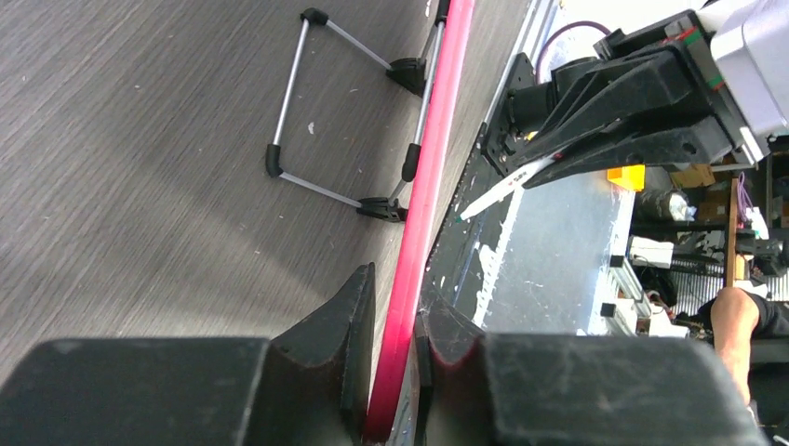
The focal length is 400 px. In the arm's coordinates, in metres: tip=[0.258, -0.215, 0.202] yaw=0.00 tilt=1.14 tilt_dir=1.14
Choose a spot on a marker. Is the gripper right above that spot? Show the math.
Marker: at (527, 171)
Spot straight below the gripper: (210, 268)
Error right in the picture ≈ 0.151 m
Error up in the picture ≈ 0.067 m
Picture right, in the arm's axes = (cos(yaw), sin(yaw)) = (cos(0.00), sin(0.00)) = (1.000, 0.000)
Picture up, in the arm's axes = (-sin(yaw), cos(yaw)) = (0.000, 1.000)
Move = error right · picture right + error up · picture up = 0.151 · (1.000, 0.000) + 0.067 · (0.000, 1.000) = (0.151, 0.067) m
New position = tip + move = (0.258, -0.215) + (0.151, 0.067) = (0.409, -0.148) m
Distance to move = √(0.151² + 0.067²) = 0.165 m
Lined up (within 0.02 m)? 0.165 ≥ 0.02, so no
